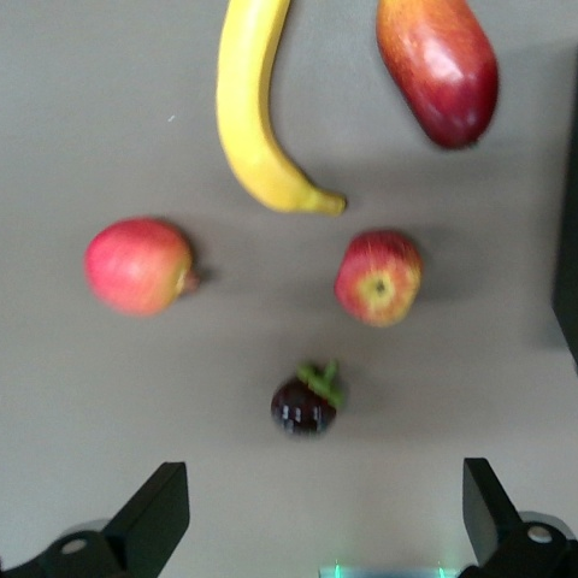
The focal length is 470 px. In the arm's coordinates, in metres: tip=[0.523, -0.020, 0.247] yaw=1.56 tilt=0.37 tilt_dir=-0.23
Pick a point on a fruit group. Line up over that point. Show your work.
Fruit group: at (382, 265)
Spot straight below the gripper: (366, 260)
Error right in the image ≈ 0.012 m
Error up in the image ≈ -0.004 m
Image right, in the arm's axes = (cos(yaw), sin(yaw)) = (cos(1.56), sin(1.56)) = (0.011, 1.000)
Image up, in the arm's axes = (-sin(yaw), cos(yaw)) = (-1.000, 0.011)
Move = error right · image right + error up · image up = 0.012 · (0.011, 1.000) + (-0.004) · (-1.000, 0.011) = (0.004, 0.012) m
New position = tip + move = (0.523, -0.020) + (0.004, 0.012) = (0.527, -0.008) m
Distance to move = √(0.004² + 0.012²) = 0.013 m
Already lined up (within 0.02 m)? 0.013 < 0.02, so yes
